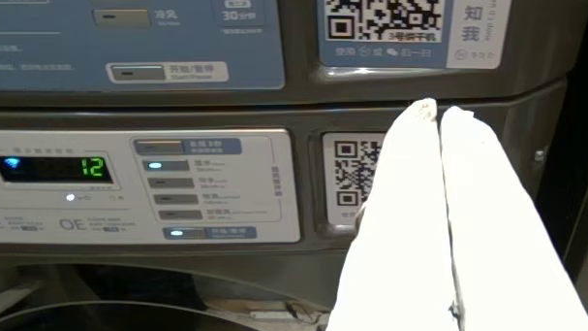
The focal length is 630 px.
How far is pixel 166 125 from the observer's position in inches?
14.92

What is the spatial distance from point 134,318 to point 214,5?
1.215 ft

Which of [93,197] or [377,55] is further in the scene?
[93,197]

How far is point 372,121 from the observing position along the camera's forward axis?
374mm

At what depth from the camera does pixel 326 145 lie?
1.286 ft

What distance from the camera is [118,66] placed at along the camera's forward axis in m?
0.35

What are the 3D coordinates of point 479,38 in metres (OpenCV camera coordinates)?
(0.100, -0.068, 0.330)

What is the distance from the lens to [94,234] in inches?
17.79

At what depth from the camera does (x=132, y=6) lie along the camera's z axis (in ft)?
1.06

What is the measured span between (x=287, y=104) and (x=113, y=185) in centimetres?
12.8

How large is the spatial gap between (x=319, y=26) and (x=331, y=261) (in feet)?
0.65

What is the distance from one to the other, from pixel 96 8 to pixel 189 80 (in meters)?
0.06

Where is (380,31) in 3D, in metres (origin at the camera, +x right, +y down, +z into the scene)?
(0.046, -0.070, 0.332)

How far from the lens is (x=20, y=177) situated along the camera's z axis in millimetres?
421

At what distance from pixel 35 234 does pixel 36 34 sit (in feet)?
0.55

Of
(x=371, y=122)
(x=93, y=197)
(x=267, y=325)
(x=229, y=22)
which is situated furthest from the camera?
(x=267, y=325)

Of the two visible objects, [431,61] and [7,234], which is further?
[7,234]

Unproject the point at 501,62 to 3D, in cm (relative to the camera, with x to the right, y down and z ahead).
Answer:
(11.5, -5.7, 34.1)

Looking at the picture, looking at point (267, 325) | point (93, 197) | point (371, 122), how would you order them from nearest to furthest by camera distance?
point (371, 122), point (93, 197), point (267, 325)

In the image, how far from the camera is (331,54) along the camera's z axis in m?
0.34

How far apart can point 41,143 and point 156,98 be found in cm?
8.3

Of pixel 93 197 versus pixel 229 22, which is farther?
pixel 93 197

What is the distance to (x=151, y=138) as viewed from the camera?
1.267 ft
